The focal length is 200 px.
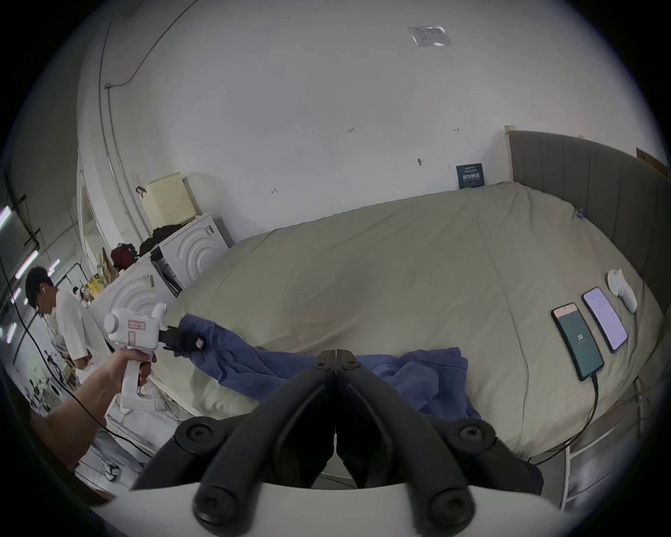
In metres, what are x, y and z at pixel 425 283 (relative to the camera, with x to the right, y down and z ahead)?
(0.211, 0.035, 0.436)

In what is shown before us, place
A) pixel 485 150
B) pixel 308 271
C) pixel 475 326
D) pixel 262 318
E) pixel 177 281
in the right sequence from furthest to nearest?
pixel 177 281 > pixel 485 150 > pixel 308 271 > pixel 262 318 > pixel 475 326

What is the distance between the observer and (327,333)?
0.41 metres

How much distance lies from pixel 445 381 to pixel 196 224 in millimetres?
1664

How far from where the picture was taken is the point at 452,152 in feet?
2.93

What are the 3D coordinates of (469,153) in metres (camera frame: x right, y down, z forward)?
(0.786, -0.675, 0.859)

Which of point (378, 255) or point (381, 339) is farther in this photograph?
point (378, 255)

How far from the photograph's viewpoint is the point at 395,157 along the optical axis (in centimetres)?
100.5

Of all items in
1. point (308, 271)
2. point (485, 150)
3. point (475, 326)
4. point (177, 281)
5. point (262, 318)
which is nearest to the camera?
point (475, 326)

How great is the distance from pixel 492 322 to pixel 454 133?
3.578ft

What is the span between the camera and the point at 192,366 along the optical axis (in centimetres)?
43.4

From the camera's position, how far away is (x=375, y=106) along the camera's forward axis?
0.85 metres

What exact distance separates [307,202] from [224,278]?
0.73 metres

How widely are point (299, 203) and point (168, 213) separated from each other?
110.3cm

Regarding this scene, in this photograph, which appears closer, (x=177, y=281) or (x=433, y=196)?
(x=433, y=196)

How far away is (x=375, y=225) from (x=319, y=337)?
0.56 metres

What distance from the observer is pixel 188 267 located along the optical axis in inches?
45.24

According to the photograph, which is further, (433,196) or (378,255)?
(433,196)

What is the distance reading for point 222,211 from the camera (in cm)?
150.1

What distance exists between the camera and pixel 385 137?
0.95m

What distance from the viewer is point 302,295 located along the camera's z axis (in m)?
0.56

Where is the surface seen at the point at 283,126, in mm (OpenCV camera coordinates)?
(-327, -897, 1017)

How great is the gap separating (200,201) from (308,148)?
1161 millimetres
